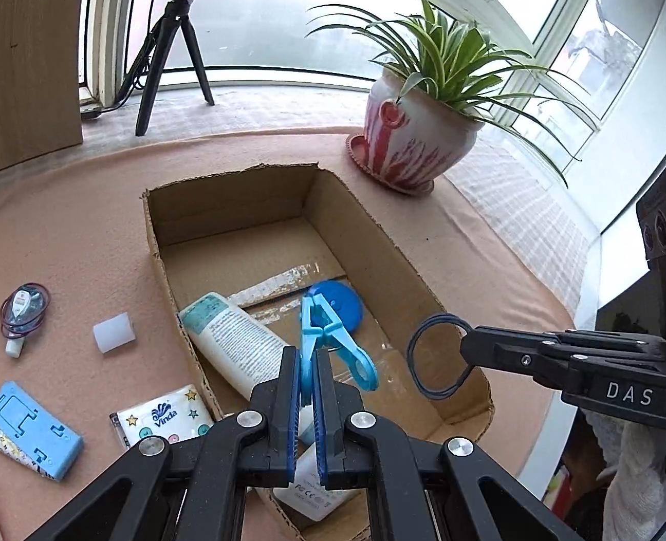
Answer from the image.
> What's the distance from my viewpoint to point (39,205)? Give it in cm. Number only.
20.8
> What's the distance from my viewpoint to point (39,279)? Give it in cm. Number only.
17.5
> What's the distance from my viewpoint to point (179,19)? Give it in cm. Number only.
26.9
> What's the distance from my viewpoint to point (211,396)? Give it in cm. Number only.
13.5
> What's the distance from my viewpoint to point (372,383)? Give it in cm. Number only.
12.3
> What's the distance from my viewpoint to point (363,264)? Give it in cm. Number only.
27.9
